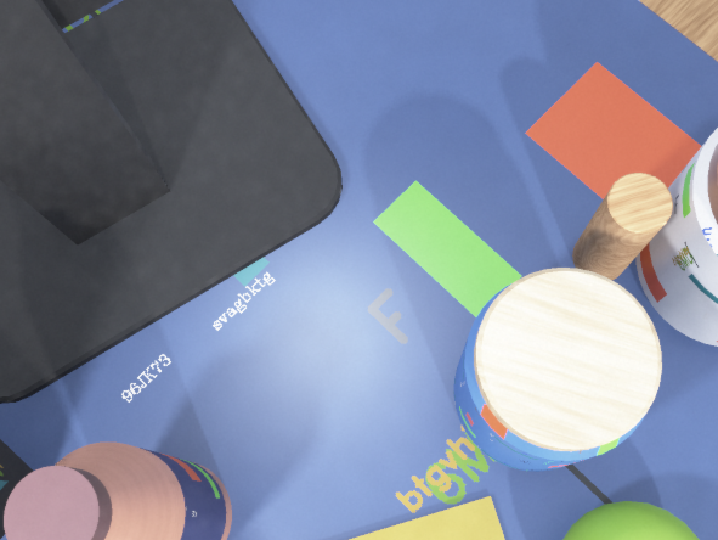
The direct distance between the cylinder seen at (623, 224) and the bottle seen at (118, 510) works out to twenty-three centimetres.
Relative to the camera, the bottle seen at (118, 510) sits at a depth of twenty-nine centimetres.
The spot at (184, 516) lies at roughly thirty-three centimetres from the camera.
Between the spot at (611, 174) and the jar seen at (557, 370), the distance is seventeen centimetres.
